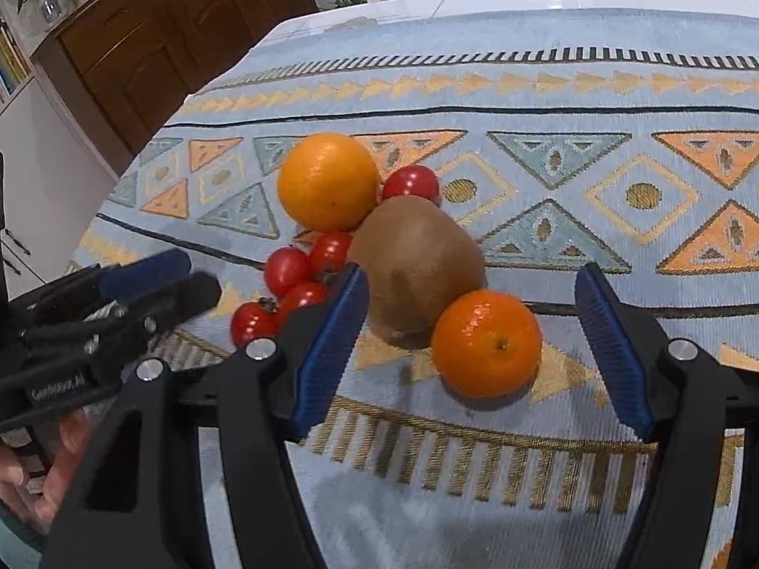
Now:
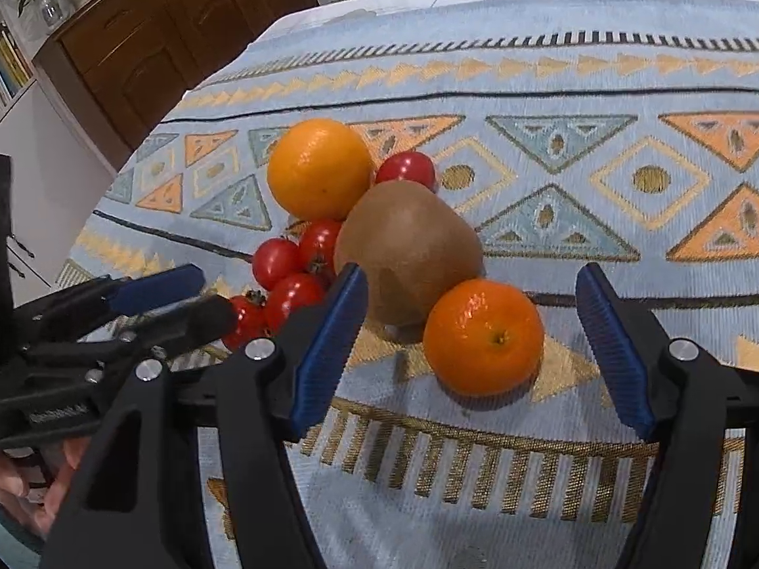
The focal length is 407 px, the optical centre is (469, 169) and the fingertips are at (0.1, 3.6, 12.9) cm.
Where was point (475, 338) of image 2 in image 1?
[480, 345]
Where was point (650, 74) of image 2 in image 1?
[645, 92]
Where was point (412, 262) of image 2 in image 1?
[420, 275]
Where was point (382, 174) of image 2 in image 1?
[389, 188]
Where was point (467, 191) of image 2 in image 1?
[469, 205]
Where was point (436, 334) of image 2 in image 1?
[443, 341]
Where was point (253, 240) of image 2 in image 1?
[262, 248]
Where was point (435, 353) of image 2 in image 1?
[442, 358]
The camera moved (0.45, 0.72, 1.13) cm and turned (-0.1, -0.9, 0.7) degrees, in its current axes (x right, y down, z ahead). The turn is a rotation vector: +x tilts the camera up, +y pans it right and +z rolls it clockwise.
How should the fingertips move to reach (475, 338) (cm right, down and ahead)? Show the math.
Same point in image 1: (480, 345)
Lens distortion: small
Without the rotation = (480, 345) rotated by (0.1, 0.9, -0.7) degrees = (489, 344)
Disparity in x = 489 - 475 = 14 px
Pixels from centre = 489 - 469 = 20 px
Depth = (focal length * move right - pixels from centre * move ahead) / disparity = (407 * 0.45 - 20 * 1.13) / 14 = (183.15 - 22.6) / 14 = 160.55 / 14 = 11.5 cm
Right of the camera ≈ 0.2 cm
Down from the camera ≈ 5.0 cm
From the fingertips = (right, down, depth) - fingertips = (0.2, 5.0, 11.5) - (0.1, 3.6, 12.9) = (0.1, 1.4, -1.4) cm
Between the fingers? yes
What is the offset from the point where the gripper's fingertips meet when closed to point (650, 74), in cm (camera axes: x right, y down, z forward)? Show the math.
Same point in image 1: (645, 92)
Lens distortion: too large to triangulate
Depth by eye ≈ 23.5 cm
Right of the camera ≈ 11.5 cm
Down from the camera ≈ -6.0 cm
From the fingertips = (right, down, depth) - fingertips = (11.5, -6.0, 23.5) - (0.1, 3.6, 12.9) = (11.4, -9.6, 10.6) cm
Between the fingers? no
